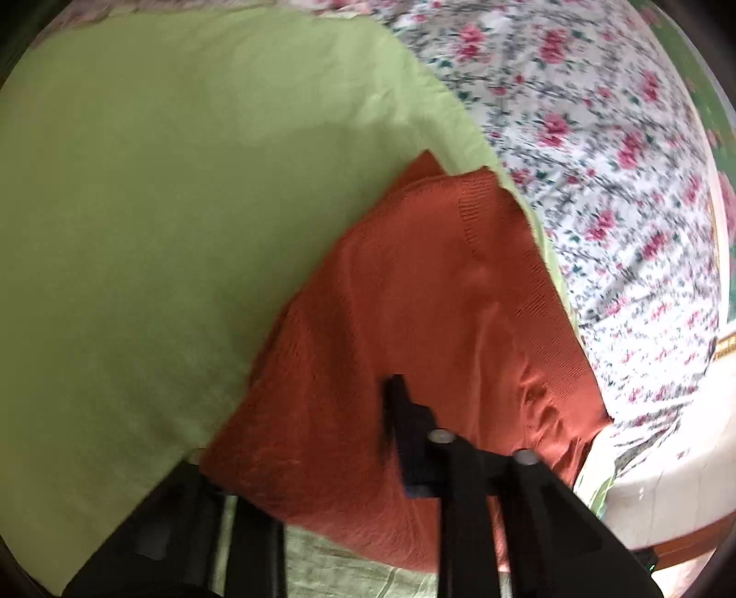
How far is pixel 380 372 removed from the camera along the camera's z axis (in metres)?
0.126

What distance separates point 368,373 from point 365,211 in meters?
0.110

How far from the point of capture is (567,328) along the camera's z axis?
232 millimetres

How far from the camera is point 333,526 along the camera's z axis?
0.070 meters

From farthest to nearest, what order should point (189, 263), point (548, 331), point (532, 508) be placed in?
point (548, 331) > point (189, 263) > point (532, 508)

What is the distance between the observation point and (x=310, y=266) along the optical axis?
14.3 cm

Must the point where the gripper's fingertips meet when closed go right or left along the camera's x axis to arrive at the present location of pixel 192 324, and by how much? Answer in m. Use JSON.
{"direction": "left", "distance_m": 0.069}

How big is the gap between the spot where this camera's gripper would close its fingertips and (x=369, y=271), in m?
0.054

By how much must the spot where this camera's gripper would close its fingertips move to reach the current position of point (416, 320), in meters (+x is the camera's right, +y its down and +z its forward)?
(0.030, -0.028, 0.027)

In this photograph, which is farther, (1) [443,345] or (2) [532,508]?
(1) [443,345]

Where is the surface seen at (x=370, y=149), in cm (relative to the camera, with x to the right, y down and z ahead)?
(0.6, -11.9, 18.8)

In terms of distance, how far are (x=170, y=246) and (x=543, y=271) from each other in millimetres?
270

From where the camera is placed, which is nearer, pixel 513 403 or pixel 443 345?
pixel 443 345

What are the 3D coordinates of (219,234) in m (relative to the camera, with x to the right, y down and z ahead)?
(-0.066, -0.035, 0.116)

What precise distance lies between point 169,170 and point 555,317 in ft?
1.039

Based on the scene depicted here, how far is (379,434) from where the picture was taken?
9.9cm

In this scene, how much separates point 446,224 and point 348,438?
149 mm

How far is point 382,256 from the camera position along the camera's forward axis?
0.147 metres

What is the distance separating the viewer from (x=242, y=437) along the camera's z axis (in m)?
0.071

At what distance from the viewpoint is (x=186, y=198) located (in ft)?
0.354

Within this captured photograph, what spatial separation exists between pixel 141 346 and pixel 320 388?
73mm

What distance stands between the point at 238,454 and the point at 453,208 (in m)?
0.187

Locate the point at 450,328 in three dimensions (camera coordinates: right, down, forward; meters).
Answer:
(0.056, 0.013, 0.176)

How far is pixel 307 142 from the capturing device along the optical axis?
0.520 feet

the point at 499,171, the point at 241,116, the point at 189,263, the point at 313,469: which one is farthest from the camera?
the point at 499,171

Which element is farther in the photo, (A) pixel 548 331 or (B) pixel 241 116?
(A) pixel 548 331

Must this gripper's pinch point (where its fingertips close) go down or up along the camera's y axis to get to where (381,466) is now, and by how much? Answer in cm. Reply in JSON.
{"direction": "down", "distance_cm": 2.3}
